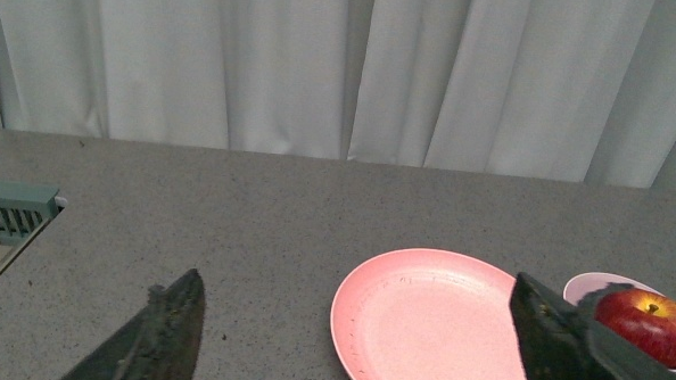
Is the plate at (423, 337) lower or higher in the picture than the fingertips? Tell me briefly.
In the picture, the plate at (423, 337) appears lower than the fingertips.
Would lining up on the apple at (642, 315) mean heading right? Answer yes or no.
yes
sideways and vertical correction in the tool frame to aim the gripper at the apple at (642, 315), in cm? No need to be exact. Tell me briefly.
Shift 28 cm to the right and 22 cm down.
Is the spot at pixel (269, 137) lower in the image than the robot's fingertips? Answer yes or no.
No.
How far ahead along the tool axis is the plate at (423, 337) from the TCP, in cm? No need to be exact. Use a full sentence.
The plate at (423, 337) lies ahead of the gripper tips, along the gripper axis, by 24 cm.
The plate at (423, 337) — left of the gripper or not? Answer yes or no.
no
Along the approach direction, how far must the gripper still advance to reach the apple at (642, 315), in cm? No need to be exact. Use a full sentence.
Along the gripper's pointing direction, the apple at (642, 315) lies ahead of the fingertips by 22 cm.
